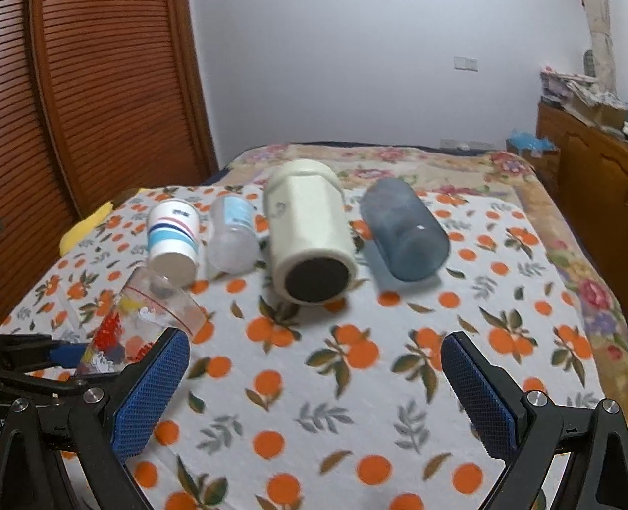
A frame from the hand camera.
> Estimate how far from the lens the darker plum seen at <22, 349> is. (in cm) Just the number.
no darker plum in view
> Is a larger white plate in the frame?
no
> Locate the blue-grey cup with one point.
<401, 229>
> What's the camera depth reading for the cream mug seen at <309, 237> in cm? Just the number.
23.1
